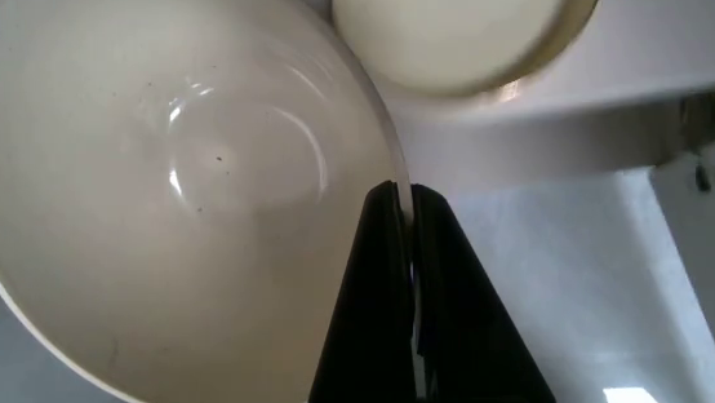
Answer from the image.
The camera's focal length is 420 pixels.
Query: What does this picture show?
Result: A black gripper holds the rim of a large, shiny cream-coloured dish, with another pale round dish nearby and a grey surface below.
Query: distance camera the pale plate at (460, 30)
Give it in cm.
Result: 24cm
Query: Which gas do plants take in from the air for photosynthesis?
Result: Carbon dioxide
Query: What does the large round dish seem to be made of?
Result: Glazed ceramic or smooth plastic
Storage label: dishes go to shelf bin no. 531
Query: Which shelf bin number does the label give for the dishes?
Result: Bin no. 531
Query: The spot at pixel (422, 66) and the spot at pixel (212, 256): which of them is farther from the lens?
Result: the spot at pixel (422, 66)
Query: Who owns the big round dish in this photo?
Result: Can't tell from the photo
